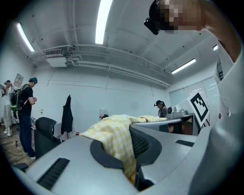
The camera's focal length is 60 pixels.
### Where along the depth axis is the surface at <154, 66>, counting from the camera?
approx. 278.5 cm

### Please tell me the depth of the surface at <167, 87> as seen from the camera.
approx. 313.1 cm

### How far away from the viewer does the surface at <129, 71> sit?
approx. 206.1 cm

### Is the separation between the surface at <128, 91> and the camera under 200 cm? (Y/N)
N

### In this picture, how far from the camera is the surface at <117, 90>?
approx. 222.8 cm

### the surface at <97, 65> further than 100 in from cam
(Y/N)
N

